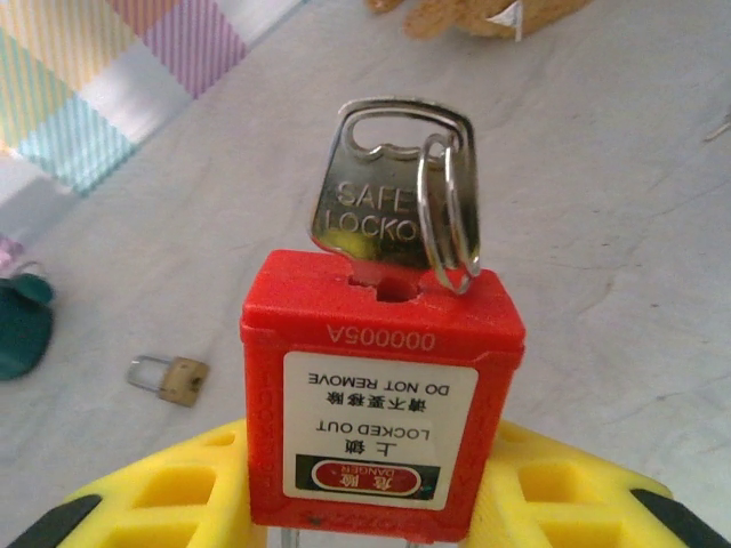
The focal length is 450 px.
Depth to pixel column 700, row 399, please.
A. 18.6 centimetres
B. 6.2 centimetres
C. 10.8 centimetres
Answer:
A
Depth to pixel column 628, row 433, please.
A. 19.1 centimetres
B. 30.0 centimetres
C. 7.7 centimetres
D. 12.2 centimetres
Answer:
A
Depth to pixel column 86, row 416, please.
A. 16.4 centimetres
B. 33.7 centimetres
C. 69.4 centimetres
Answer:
B
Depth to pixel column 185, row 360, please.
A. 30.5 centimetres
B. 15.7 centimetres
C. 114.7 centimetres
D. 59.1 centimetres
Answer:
A
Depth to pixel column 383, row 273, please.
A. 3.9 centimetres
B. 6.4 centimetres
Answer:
B
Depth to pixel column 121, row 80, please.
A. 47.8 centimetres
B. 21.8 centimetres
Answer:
A
